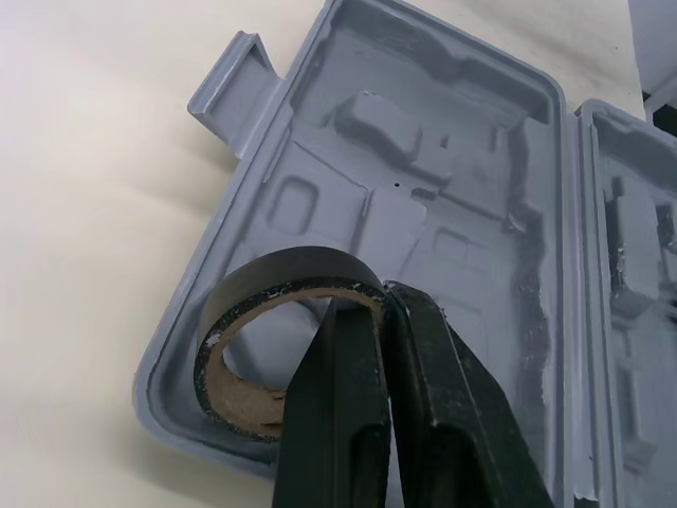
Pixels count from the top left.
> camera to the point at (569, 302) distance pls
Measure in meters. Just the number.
0.14
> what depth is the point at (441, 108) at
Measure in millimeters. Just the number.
189
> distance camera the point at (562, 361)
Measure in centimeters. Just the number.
13
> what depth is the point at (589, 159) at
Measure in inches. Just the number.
7
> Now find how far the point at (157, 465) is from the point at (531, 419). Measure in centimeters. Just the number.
11
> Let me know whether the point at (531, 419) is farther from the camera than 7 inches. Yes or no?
No.
